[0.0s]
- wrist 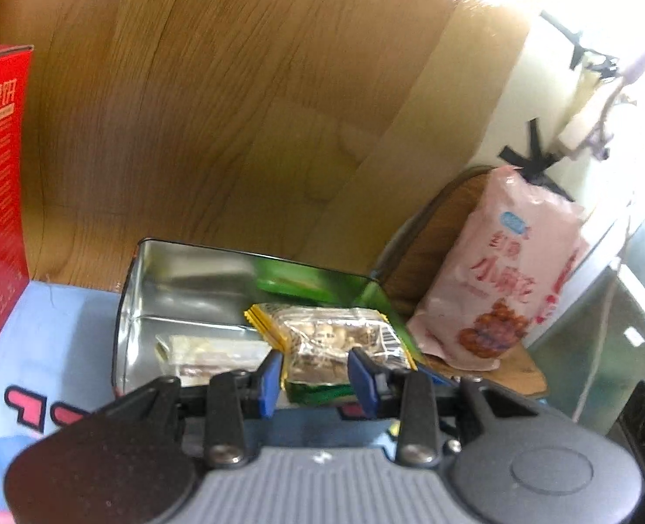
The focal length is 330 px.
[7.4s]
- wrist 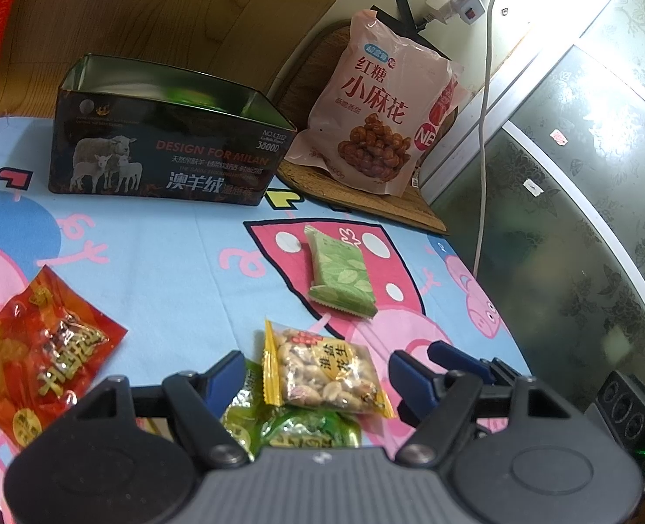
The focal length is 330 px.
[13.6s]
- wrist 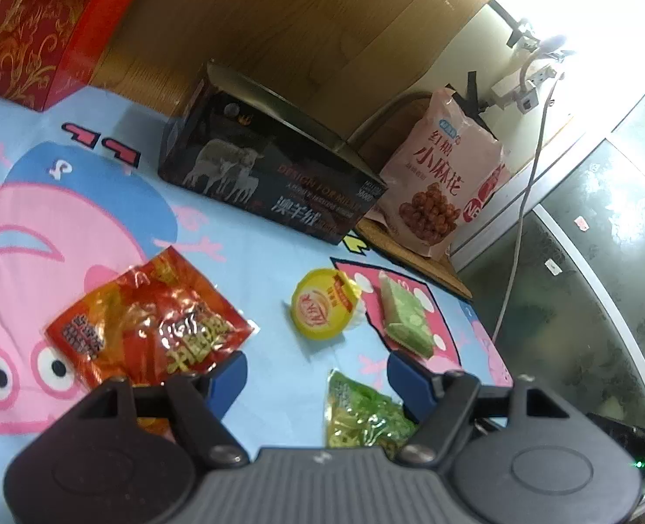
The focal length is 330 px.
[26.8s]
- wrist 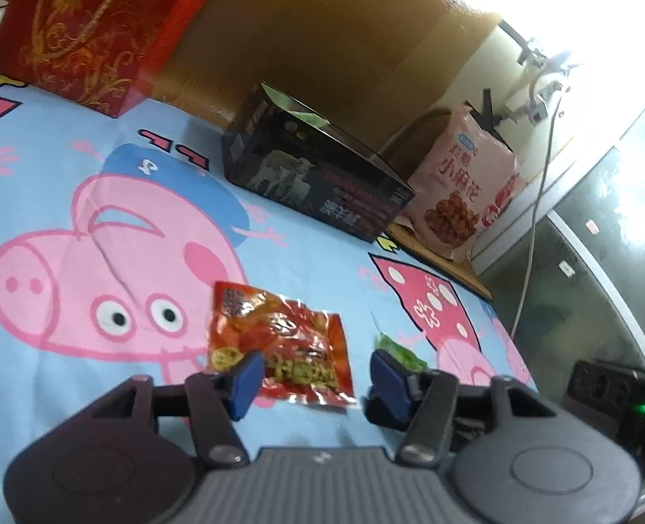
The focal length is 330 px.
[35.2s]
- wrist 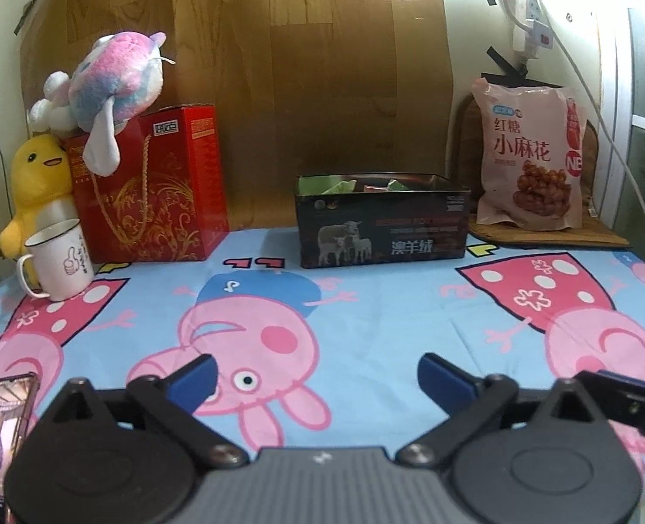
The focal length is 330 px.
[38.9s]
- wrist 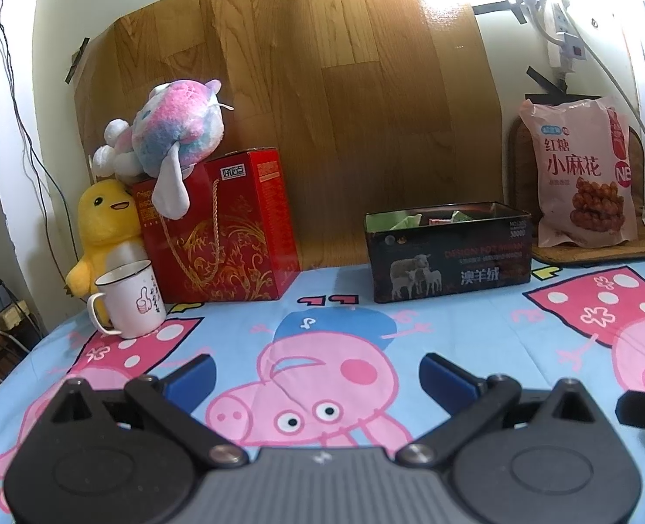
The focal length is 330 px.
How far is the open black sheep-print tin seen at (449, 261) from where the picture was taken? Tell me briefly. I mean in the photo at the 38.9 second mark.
Looks like 34.5 cm.
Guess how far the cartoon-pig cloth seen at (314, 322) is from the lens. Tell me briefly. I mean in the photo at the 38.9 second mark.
Looks like 35.1 cm.
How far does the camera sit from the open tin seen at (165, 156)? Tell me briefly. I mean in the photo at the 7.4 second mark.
About 22.0 cm from the camera.
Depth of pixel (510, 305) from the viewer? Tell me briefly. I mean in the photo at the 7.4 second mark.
Around 55.2 cm.
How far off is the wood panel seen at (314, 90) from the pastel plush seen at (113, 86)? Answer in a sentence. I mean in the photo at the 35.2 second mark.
I get 27.8 cm.
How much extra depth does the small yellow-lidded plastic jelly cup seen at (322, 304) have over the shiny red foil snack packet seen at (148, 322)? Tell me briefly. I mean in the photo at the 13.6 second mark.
About 7.9 cm.
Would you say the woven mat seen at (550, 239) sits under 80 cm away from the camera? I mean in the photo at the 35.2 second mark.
yep
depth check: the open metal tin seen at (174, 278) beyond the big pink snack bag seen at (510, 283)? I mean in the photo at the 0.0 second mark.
nope
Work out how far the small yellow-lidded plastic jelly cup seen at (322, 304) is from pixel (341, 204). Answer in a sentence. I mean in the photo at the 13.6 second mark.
I'd say 13.3 cm.
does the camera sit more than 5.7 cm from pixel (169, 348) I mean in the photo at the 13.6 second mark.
yep
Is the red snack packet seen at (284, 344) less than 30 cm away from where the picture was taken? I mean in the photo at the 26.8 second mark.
yep
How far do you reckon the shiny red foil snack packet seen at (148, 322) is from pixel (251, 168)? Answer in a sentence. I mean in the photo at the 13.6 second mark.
They're about 15.7 cm apart.
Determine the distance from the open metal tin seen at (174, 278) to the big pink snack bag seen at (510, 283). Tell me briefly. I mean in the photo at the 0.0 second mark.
Around 32.9 cm, point to point.
